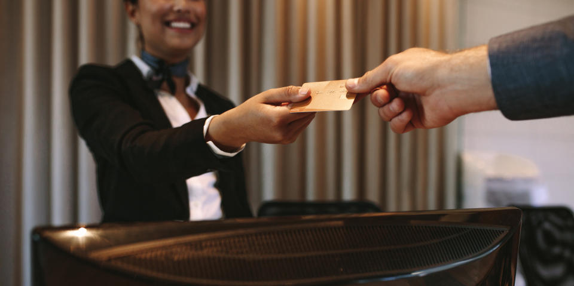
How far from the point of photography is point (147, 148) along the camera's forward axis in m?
0.85

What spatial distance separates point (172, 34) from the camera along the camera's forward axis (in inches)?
52.6

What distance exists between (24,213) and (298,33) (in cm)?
148

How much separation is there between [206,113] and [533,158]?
268cm

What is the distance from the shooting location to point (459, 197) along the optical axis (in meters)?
2.69

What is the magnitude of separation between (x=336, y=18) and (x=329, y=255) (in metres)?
2.15

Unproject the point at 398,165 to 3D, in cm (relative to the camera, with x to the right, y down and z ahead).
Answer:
(69, 14, 253)

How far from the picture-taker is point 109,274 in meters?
0.32

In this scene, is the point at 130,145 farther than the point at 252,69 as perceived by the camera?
No

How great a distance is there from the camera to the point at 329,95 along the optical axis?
0.65 metres

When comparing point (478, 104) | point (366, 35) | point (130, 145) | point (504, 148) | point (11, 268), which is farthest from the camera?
point (504, 148)

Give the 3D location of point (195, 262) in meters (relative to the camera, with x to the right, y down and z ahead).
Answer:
(-0.07, 0.10, 0.33)

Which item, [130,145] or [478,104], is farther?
[130,145]

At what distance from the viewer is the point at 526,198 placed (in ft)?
8.06

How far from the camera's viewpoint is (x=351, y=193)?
2.30 m

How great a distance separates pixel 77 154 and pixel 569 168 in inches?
135

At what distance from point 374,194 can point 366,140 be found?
33 cm

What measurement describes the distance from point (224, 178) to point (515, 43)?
1012 millimetres

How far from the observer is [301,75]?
2.17 meters

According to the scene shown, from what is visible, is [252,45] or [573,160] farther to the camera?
[573,160]

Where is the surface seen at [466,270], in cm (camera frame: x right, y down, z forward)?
(17, 12, 39)

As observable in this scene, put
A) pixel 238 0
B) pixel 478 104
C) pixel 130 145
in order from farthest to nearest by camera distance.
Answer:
pixel 238 0 → pixel 130 145 → pixel 478 104

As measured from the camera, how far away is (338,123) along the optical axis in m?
2.33
